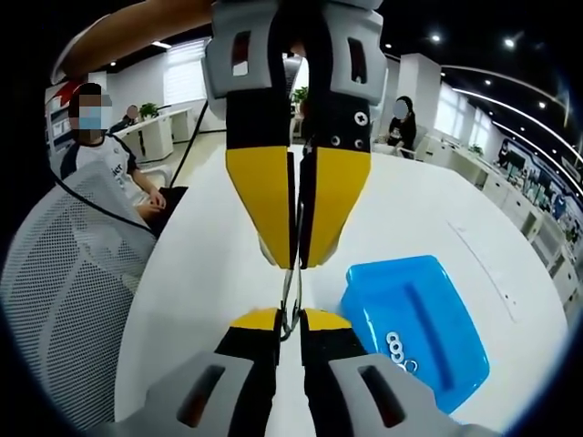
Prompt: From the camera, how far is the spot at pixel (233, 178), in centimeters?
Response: It's roughly 6.2 centimeters from the lens.

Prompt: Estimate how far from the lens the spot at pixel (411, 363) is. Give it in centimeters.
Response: Its depth is about 12.8 centimeters.

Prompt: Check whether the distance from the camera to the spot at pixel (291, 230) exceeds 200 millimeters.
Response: no

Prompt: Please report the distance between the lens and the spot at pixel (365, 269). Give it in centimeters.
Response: 16.7 centimeters, roughly.

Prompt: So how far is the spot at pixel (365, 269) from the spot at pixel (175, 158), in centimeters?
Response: About 337.4 centimeters.

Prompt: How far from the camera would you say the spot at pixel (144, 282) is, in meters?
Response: I'd say 0.179 meters.

